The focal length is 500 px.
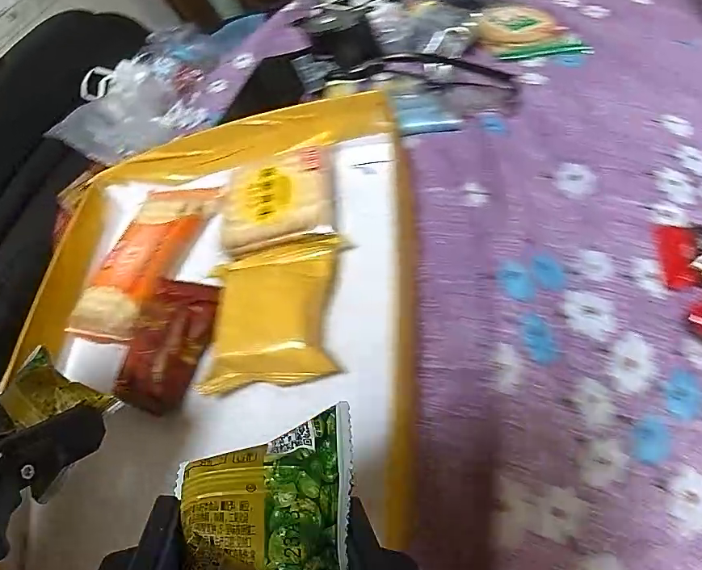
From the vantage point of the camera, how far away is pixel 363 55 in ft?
1.237

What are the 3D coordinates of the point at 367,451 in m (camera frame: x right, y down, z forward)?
(0.008, 0.070, 0.202)

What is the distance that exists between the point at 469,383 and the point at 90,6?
172.9 cm

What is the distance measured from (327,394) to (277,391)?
1.02 inches

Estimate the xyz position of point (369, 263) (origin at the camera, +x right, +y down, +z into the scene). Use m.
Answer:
(0.010, -0.011, 0.264)

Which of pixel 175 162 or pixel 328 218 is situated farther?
pixel 175 162

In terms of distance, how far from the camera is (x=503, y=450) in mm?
169

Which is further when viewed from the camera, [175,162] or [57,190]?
[57,190]

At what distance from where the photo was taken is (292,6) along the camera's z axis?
19.81 inches

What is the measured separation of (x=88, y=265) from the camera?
12.88 inches

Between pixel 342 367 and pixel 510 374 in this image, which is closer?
pixel 510 374

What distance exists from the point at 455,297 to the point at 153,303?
16.2 cm

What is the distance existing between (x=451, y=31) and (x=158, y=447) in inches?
13.77

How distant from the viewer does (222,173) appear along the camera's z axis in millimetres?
346

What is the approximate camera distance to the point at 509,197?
0.815ft

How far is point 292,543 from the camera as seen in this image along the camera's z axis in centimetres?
9.6

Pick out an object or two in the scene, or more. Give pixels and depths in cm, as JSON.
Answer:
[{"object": "purple floral counter", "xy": [606, 554], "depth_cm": 14.8}]

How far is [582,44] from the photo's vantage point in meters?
0.336
